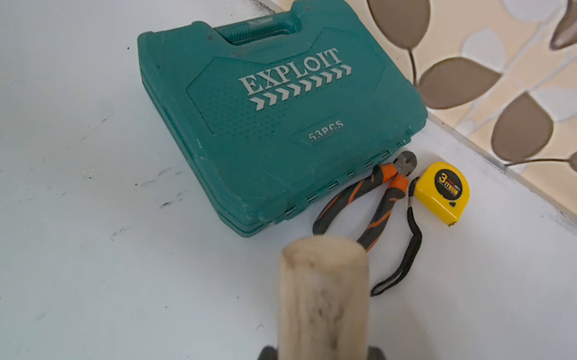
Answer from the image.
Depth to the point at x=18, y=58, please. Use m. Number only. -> 0.319
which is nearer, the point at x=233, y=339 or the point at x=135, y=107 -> point at x=233, y=339
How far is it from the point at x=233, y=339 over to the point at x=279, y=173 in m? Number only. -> 0.128
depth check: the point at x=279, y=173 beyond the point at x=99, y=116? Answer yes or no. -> no
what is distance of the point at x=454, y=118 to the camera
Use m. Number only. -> 0.412
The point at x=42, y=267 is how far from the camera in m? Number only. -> 0.250
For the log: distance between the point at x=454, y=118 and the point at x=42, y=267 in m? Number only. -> 0.462
